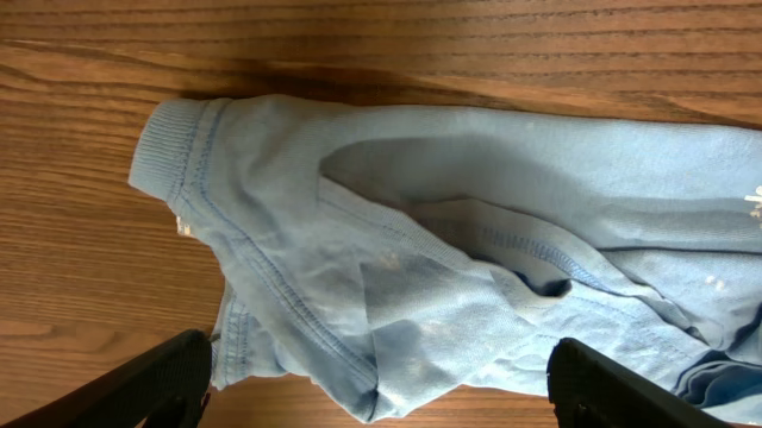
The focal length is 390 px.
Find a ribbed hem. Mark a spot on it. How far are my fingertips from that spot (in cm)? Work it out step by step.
Where the fingertips would meet: pixel (378, 351), depth ≈ 9.5 cm
Ribbed hem: pixel (160, 159), depth ≈ 14.9 cm
Forward = object depth − fingertip depth = 14.9 − 9.5 = 5.4 cm
Right of the fingertips ≈ -8.5 cm
Down from the fingertips ≈ -5.5 cm
Straight-line distance = √(forward² + right² + down²) = √(5.4² + (-8.5)² + (-5.5)²) = 11.5 cm
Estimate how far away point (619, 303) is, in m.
0.177
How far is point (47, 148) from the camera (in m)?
0.175
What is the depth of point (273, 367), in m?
0.213
